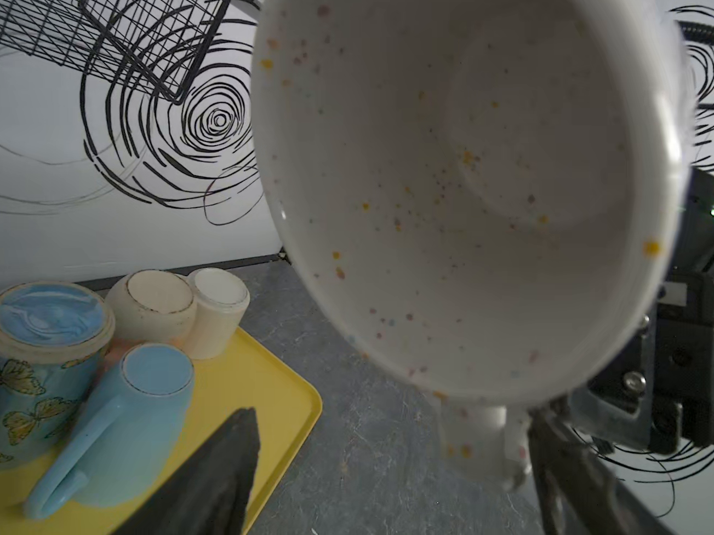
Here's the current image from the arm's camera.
Query: What does the arm have to do, in the gripper's frame, to bring its fingertips to the blue mug at pixel x=109, y=462? [centimeters] Digits only. Count left and down and forward as positive.
Result: [22.5, 21.0, 12.1]
